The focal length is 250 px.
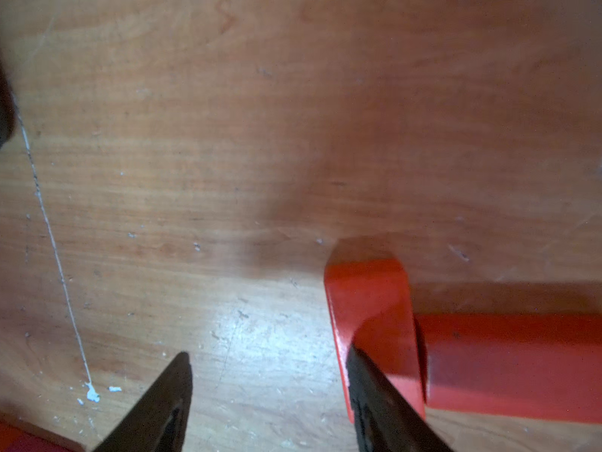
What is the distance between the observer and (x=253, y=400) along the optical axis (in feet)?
0.450

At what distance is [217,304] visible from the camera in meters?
0.128

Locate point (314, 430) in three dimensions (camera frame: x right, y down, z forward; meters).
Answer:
(0.006, 0.099, 0.135)

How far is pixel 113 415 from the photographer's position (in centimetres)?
15.9

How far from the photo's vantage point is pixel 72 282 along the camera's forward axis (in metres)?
0.142

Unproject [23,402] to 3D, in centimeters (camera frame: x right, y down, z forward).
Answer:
(-21.6, 12.8, 17.4)

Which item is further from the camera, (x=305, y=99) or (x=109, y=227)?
(x=109, y=227)

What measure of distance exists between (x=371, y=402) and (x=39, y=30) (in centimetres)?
21.2

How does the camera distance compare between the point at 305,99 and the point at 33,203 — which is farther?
the point at 33,203

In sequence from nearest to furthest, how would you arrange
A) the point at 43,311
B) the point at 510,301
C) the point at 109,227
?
the point at 510,301
the point at 109,227
the point at 43,311

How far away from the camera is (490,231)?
103 mm

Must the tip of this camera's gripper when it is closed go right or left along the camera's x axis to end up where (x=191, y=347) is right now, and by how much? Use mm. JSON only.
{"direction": "left", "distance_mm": 51}

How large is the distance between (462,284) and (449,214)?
0.089 ft

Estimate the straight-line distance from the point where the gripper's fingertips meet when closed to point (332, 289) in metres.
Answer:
0.035

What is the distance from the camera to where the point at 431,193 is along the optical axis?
0.338 feet

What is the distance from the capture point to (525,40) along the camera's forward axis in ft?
0.295

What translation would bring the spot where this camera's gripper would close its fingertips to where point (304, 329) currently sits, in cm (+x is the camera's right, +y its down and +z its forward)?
(1.2, -0.3, 2.8)

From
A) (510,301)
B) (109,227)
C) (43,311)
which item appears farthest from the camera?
(43,311)

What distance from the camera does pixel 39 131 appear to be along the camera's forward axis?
0.123 m

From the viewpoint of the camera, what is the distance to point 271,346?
12.8 cm

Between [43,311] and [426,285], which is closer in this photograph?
[426,285]

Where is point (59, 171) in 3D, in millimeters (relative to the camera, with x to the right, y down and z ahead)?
(-137, -29, 127)

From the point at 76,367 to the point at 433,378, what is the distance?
0.694 feet

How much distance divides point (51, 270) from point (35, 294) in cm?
2.6

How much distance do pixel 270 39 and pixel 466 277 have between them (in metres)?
0.117

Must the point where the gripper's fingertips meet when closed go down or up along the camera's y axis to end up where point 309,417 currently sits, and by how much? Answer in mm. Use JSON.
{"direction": "down", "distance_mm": 43}

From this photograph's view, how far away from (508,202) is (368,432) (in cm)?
8.9
